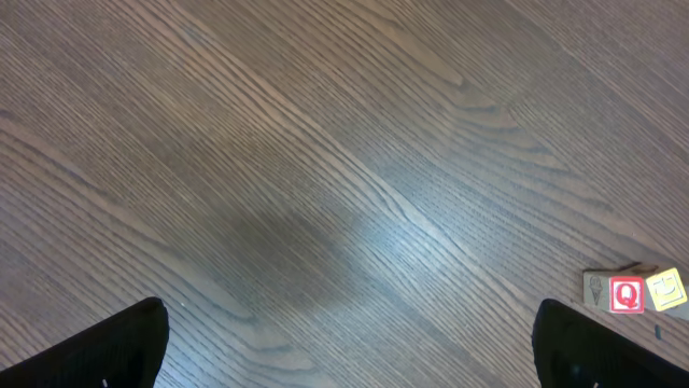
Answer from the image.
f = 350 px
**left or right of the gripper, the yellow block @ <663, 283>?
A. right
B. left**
A.

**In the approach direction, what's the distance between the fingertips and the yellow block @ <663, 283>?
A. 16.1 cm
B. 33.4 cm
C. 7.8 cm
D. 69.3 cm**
A.

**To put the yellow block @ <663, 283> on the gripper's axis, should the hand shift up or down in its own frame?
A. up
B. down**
B.

